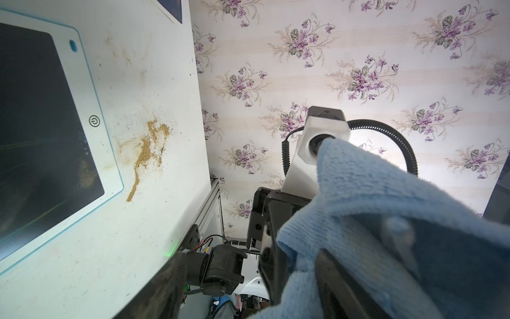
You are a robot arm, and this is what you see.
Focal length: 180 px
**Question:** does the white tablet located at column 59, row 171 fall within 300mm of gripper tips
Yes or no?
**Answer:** Yes

